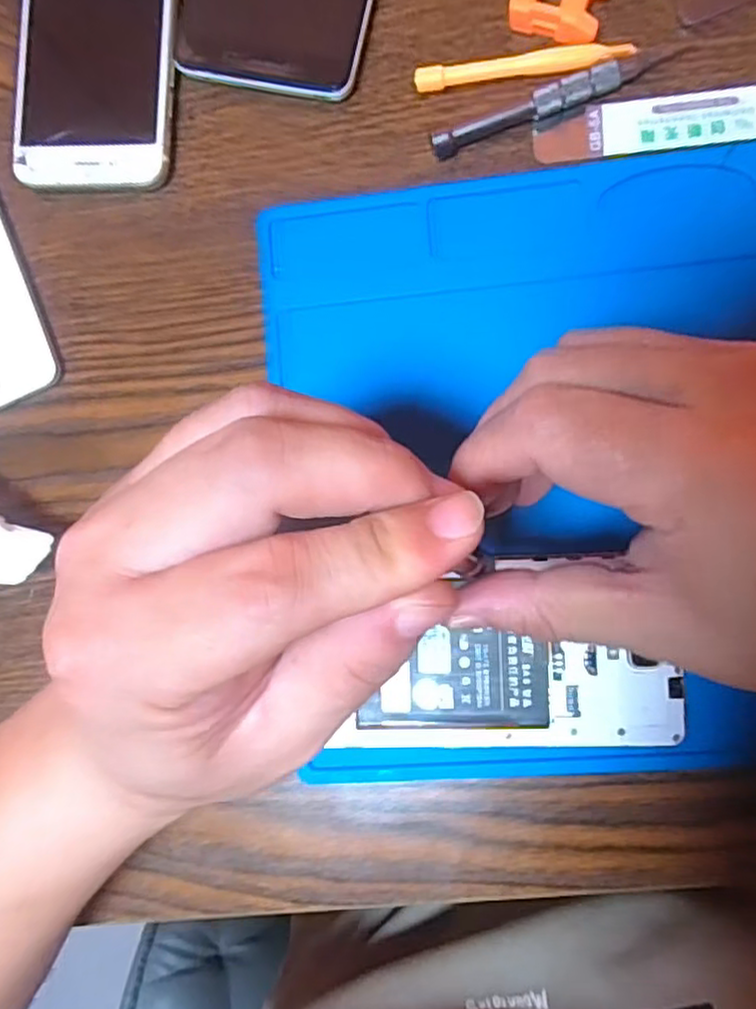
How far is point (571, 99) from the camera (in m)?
0.252
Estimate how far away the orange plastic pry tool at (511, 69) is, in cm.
25.9
